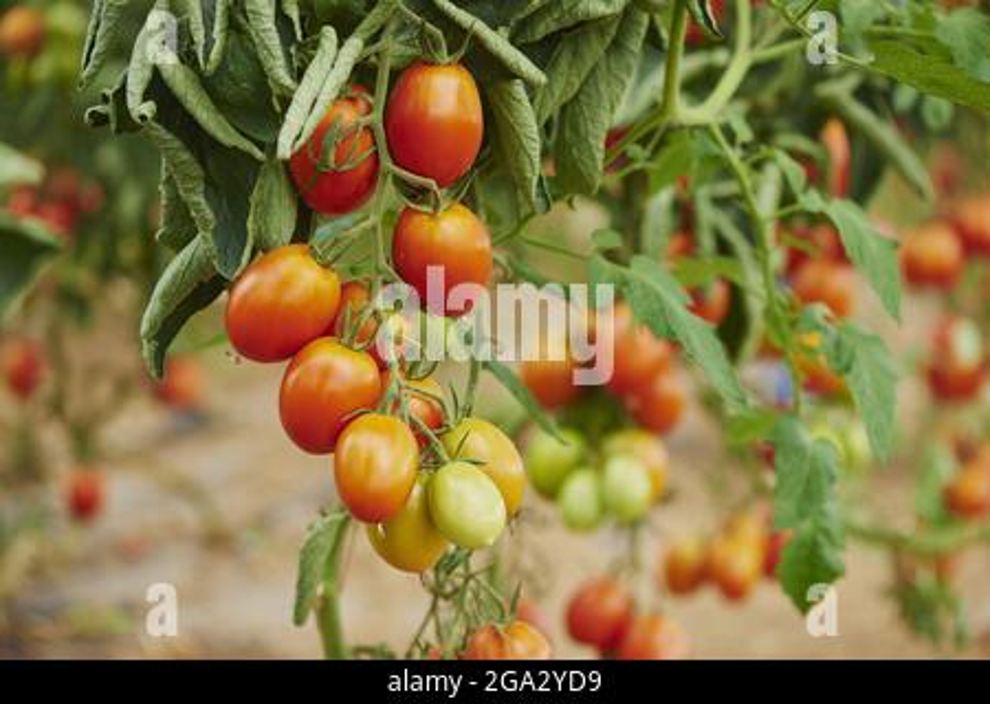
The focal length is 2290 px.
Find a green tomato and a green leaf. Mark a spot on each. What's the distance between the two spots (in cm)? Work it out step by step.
Green tomato: pixel (467, 507), depth ~ 105.8 cm
Green leaf: pixel (518, 139), depth ~ 108.0 cm
Gap in the image plane ~ 17.3 cm
Depth gap = 108.0 - 105.8 = 2.2 cm
Straight-line distance = sqrt(gap in the image plane**2 + depth gap**2) = sqrt(17.3**2 + 2.2**2) = 17.4 cm
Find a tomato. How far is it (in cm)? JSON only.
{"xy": [434, 122], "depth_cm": 105.6}
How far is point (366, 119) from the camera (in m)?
1.066
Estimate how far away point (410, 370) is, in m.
1.122
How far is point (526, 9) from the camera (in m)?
1.070
